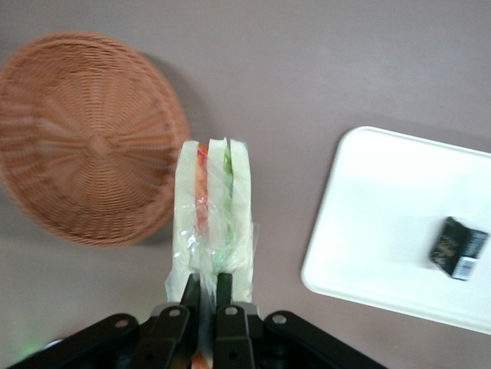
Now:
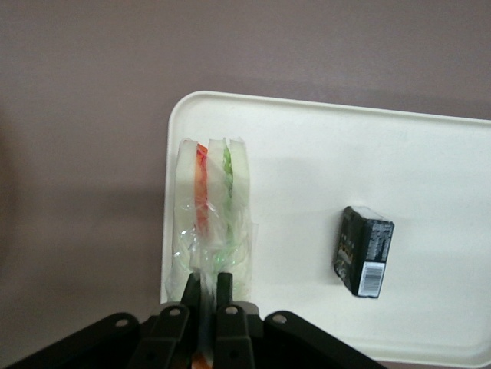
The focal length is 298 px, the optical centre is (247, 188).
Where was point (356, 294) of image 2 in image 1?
[451, 276]
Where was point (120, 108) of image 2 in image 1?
[306, 130]
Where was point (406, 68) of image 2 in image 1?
out of view
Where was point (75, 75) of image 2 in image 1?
[280, 104]
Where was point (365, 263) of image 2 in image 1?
[462, 257]
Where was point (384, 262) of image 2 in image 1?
[478, 258]
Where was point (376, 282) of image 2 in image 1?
[468, 270]
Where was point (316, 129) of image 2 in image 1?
[440, 161]
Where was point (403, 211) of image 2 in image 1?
[490, 225]
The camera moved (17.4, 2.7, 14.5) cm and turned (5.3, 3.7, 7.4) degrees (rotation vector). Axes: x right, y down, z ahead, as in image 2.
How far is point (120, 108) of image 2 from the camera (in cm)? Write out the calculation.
In image 1: (306, 130)
Lens distortion: small
Corrected for the turn = (306, 130) rotated by (-5.3, -3.7, -7.4) degrees = (280, 153)
Disparity in x = 280 - 120 = 160 px
Pixels from centre = 280 - 247 = 33 px
Depth = (focal length × move right - pixels from centre × move ahead) / disparity = (298 × 17.4 - 33 × 14.5) / 160 = (5185.2 - 478.5) / 160 = 4706.7 / 160 = 29.4 cm
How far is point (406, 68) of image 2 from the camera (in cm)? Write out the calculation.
In image 1: out of view, so can't triangulate
Depth ≈ 28.8 cm
